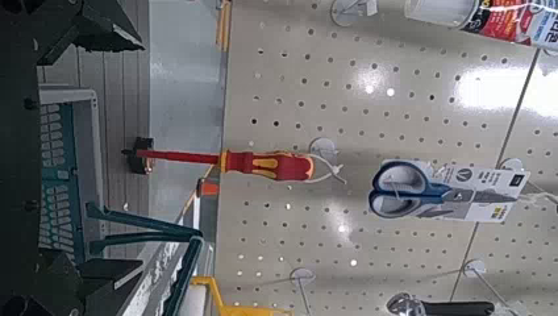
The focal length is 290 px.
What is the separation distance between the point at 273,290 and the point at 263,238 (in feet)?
0.307

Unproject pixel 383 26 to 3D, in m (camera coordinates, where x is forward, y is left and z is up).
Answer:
(0.350, -0.127, 0.166)

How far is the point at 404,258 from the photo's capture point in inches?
17.68

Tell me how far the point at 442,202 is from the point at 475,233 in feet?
0.586

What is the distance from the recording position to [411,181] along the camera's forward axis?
1.047 ft

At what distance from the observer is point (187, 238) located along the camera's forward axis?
1.057ft

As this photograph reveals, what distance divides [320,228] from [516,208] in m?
0.307

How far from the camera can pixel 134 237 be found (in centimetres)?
31.8

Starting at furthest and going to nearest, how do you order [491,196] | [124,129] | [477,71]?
[124,129]
[477,71]
[491,196]

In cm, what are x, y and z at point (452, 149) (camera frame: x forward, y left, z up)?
(40.2, -24.2, 1.7)

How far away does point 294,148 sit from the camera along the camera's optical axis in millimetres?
385

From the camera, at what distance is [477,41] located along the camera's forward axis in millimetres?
363

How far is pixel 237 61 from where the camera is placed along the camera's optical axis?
0.350 metres

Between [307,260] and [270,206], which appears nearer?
[270,206]

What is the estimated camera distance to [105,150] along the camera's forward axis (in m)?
0.619

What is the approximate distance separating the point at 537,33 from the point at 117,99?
2.361 feet

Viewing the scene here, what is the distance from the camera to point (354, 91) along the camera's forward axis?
37.0cm

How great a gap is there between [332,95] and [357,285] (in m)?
0.303

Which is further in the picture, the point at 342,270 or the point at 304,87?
the point at 342,270

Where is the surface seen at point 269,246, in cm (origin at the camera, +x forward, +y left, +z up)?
(42.6, 1.7, -12.8)

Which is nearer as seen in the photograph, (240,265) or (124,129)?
(240,265)

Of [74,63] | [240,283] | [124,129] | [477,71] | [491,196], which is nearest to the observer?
[491,196]

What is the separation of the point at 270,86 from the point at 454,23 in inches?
8.02
